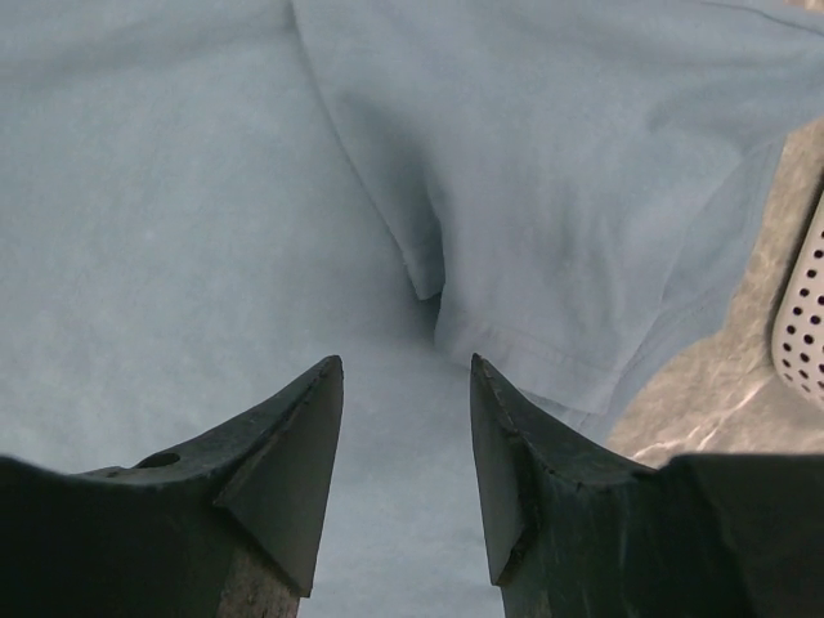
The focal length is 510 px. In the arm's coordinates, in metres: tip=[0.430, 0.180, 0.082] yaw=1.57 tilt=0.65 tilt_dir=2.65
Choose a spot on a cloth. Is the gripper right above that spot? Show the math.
Cloth: pixel (198, 247)
Going straight down, the gripper lands at: (355, 304)
Gap right in the picture ≈ -0.057 m
Gap up in the picture ≈ 0.028 m
Picture right, in the arm's axes = (cos(yaw), sin(yaw)) = (cos(1.57), sin(1.57)) = (0.001, 1.000)
Picture up, in the arm's axes = (-sin(yaw), cos(yaw)) = (-1.000, 0.001)
Move = gap right × picture right + gap up × picture up = -0.057 × (0.001, 1.000) + 0.028 × (-1.000, 0.001) = (-0.028, -0.057) m
New position = tip + move = (0.430, 0.180) + (-0.028, -0.057) = (0.402, 0.123) m
Distance to move = √((-0.028)² + (-0.057)²) = 0.064 m
Lined up (within 0.02 m)? 0.064 ≥ 0.02, so no
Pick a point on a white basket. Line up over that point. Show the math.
White basket: pixel (800, 322)
Going straight down, the gripper lands at: (355, 304)
Gap right in the picture ≈ 0.250 m
Gap up in the picture ≈ -0.031 m
Picture right, in the arm's axes = (cos(yaw), sin(yaw)) = (cos(1.57), sin(1.57)) = (0.001, 1.000)
Picture up, in the arm's axes = (-sin(yaw), cos(yaw)) = (-1.000, 0.001)
Move = gap right × picture right + gap up × picture up = 0.250 × (0.001, 1.000) + (-0.031) × (-1.000, 0.001) = (0.031, 0.250) m
New position = tip + move = (0.430, 0.180) + (0.031, 0.250) = (0.461, 0.430) m
Distance to move = √(0.031² + 0.250²) = 0.252 m
Lined up already (within 0.02 m)? 0.252 ≥ 0.02, so no
